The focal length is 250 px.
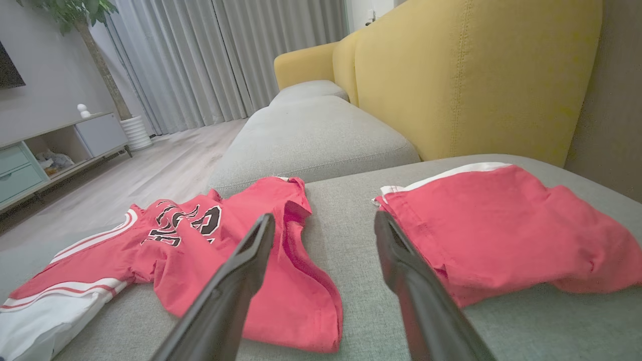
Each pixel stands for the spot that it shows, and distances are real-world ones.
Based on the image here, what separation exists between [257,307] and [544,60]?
0.622m

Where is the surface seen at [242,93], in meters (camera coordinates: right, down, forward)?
(-1.093, -1.479, 3.381)

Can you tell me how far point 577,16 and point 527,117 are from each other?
182 millimetres

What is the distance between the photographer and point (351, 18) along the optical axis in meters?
2.789

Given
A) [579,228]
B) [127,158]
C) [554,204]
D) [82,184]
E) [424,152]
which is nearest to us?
[579,228]

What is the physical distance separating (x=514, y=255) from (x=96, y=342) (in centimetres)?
33.2

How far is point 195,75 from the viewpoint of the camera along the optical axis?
324.1cm

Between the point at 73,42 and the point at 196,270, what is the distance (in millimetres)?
3754

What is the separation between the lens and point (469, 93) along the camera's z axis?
1.558 ft

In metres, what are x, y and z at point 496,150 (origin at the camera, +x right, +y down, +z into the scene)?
(0.369, -0.106, 0.512)

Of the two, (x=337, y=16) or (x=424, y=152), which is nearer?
(x=424, y=152)

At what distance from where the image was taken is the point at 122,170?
2.207 meters

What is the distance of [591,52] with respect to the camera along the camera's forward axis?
1.420 ft

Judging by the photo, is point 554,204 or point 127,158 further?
point 127,158

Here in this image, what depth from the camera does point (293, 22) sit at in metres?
3.033

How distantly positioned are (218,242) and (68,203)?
221.3cm

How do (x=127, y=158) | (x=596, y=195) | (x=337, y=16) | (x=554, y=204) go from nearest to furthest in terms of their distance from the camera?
(x=554, y=204) < (x=596, y=195) < (x=127, y=158) < (x=337, y=16)

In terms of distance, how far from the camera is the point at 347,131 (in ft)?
2.285

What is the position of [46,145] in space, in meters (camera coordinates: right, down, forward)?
(-2.439, -0.486, 2.071)

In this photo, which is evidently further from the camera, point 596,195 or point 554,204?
point 596,195

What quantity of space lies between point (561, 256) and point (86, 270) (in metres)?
0.446

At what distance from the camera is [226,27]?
3.009 metres

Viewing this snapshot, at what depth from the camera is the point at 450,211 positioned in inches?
8.81
